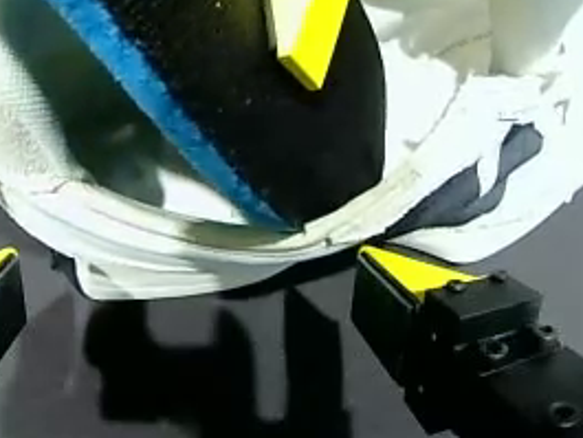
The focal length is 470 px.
Query: Measure how far the surface at (555, 271) and the surface at (100, 302) are from each other. Tell me briefly.
Result: They're about 20.8 cm apart.
Query: Work out which of the surface at (456, 318) and the surface at (573, 216) is closer to the camera. Tell me briefly.
Result: The surface at (456, 318) is closer.
Query: Distance of the surface at (524, 320) relative to the surface at (456, 318)? Tell me briefly.
Result: 1.7 cm
Query: What depth does the camera see the surface at (504, 157) at? Tell me briefly.
Result: Its depth is about 14.2 cm.
